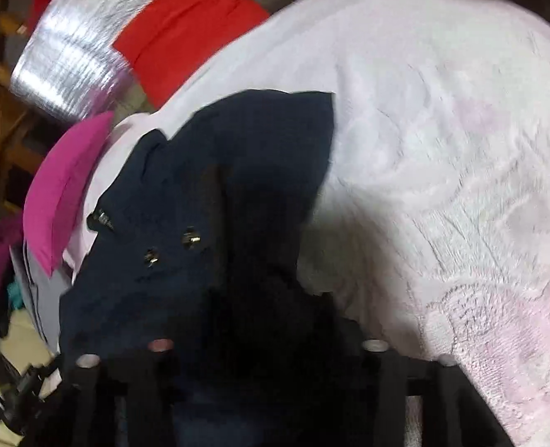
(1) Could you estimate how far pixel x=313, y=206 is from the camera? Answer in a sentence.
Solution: Pixel x=313, y=206 sits about 16.9 cm away.
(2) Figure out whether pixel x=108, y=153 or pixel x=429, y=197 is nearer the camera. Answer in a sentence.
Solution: Pixel x=429, y=197 is the nearer one.
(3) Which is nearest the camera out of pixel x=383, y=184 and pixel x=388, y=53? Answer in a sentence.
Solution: Pixel x=383, y=184 is the nearer one.
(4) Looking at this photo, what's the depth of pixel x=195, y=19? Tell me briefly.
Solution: 50.2 cm or so.
